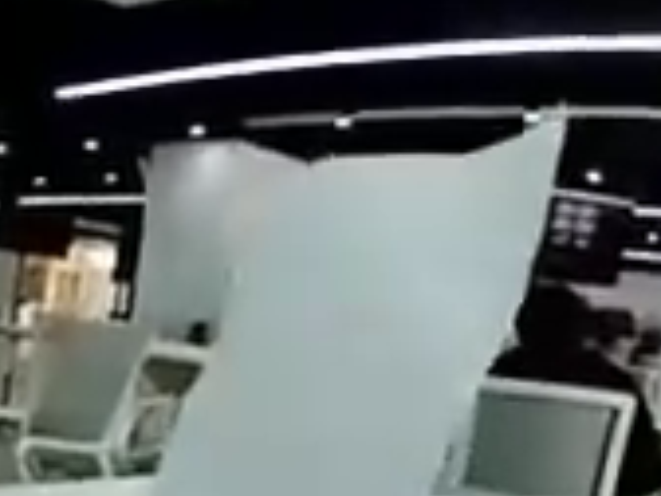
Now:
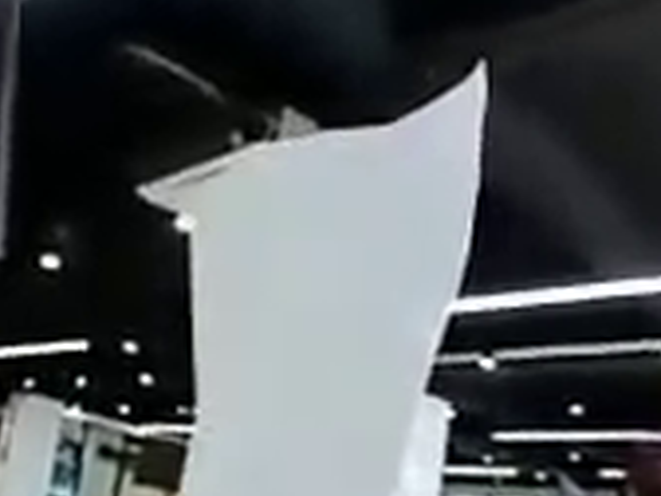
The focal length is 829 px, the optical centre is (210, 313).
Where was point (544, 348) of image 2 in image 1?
[403, 109]
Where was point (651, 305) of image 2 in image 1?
[514, 67]
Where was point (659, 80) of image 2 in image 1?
out of view
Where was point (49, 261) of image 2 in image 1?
out of view
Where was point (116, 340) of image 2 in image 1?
out of view
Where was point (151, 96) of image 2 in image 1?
out of view
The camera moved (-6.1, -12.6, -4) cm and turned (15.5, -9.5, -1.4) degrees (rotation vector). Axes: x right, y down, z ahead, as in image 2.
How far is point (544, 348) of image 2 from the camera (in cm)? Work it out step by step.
Match in image 1: (403, 109)
Lens distortion: too large to triangulate
Estimated depth ≈ 532.3 cm
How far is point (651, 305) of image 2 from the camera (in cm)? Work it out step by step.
Match in image 1: (514, 67)
Lens distortion: too large to triangulate
Estimated depth ≈ 473.1 cm
